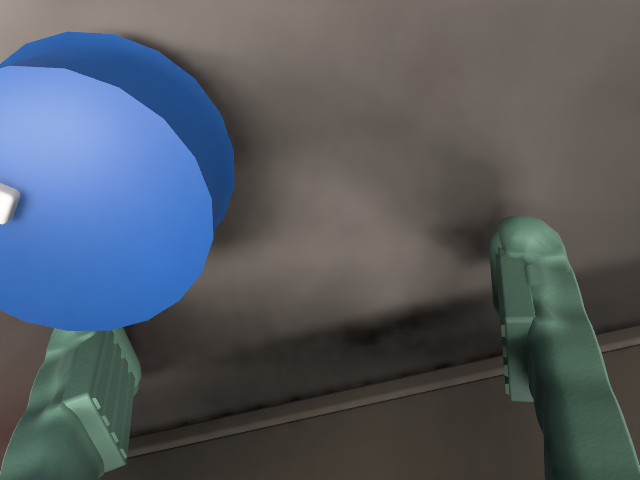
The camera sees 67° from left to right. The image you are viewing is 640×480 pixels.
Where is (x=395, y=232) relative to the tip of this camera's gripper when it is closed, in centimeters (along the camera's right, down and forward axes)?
(2.6, -1.9, 0.1)

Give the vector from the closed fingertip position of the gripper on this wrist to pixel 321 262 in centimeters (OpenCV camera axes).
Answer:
(0.5, -1.1, 0.3)

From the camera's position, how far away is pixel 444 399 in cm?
14.7

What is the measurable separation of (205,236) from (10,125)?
0.036 meters

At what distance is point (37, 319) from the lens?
95 mm

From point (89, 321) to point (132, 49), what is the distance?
2.20 inches

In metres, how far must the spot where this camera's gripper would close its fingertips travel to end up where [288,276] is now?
0.009

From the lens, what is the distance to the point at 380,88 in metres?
0.116

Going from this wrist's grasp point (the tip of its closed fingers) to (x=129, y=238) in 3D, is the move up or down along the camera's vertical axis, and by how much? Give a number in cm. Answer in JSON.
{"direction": "up", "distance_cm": 1.8}

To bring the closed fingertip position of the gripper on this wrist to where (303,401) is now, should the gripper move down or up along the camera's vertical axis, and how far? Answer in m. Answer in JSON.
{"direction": "down", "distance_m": 0.035}

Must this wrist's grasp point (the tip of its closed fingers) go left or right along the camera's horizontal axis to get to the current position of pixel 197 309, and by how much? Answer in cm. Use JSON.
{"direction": "left", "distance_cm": 3.2}

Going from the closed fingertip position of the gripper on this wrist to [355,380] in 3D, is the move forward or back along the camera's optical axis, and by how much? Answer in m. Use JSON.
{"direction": "forward", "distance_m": 0.026}

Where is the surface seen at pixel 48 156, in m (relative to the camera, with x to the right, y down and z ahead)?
(-0.044, -0.014, 0.078)

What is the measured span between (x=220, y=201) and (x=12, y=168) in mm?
45

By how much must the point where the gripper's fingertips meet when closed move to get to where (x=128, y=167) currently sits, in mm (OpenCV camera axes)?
(-28, -29, -54)

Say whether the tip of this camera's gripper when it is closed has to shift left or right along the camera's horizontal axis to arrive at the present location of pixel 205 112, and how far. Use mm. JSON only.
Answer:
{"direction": "left", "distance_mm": 21}

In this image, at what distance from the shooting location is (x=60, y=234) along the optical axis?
0.085m

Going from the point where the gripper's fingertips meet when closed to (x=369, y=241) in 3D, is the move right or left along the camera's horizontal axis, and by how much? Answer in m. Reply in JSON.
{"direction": "right", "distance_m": 0.018}

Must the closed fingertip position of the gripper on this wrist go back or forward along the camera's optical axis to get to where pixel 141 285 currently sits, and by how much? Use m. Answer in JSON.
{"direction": "back", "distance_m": 0.043}

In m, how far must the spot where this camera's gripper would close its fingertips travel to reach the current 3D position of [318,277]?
0.009
